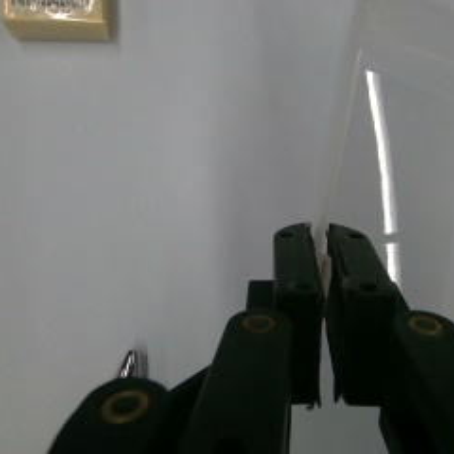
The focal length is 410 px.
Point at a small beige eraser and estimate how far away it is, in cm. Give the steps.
Position in the image: (69, 23)
Opposite edges: (2, 20), (108, 20)
Size in pixels = 108 - 2 = 106 px
True size ≈ 3.4 cm
Depth = focal length × true size / size in pixels = 410 × 3.4 / 106 = 13.2 cm
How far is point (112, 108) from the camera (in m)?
0.149
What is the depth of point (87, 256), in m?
0.140
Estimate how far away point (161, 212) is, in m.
0.147
